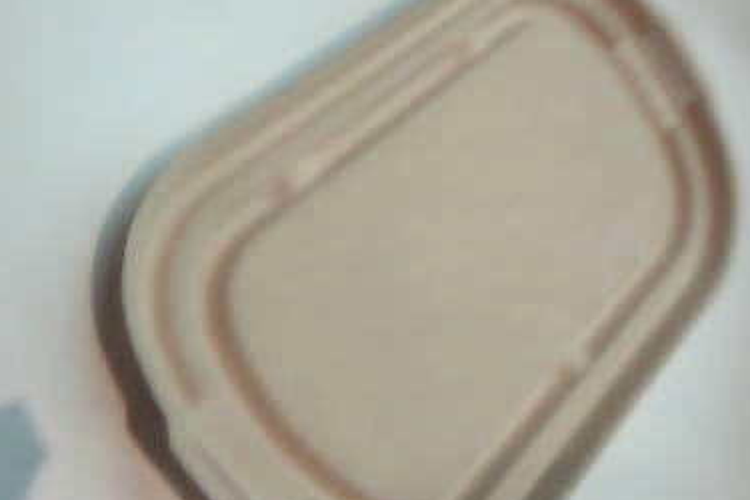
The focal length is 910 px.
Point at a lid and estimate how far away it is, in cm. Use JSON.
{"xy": [407, 285], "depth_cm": 23.0}
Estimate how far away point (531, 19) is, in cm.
27.2
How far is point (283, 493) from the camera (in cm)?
19.9
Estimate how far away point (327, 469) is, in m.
0.207
